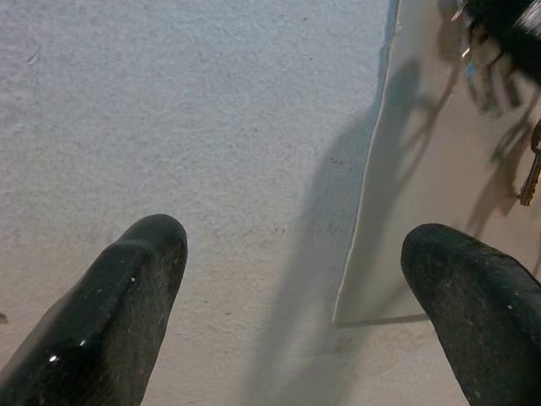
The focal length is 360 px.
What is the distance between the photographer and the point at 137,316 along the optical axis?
0.067 m

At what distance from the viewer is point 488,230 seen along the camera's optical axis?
0.807 ft

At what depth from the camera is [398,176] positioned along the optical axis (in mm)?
212

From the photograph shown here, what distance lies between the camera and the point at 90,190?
170 mm

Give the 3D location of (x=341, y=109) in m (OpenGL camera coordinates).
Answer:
(0.038, 0.049, -0.189)

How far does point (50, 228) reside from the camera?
172 millimetres

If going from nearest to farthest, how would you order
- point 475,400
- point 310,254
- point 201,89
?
point 475,400, point 201,89, point 310,254

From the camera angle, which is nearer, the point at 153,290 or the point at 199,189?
the point at 153,290

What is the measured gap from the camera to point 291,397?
0.257 m

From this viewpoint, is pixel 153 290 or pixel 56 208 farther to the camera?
pixel 56 208

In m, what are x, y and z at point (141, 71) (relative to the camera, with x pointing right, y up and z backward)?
(-0.056, 0.058, -0.158)

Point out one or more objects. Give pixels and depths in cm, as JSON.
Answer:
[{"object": "brass key", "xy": [538, 166], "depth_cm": 23.0}]

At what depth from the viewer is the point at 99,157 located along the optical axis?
166mm

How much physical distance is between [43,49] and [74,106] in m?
0.024

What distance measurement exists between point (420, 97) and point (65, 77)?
17.5 centimetres

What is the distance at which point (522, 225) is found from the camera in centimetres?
25.3

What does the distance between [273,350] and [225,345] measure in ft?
0.110

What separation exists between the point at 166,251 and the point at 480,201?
0.222 meters
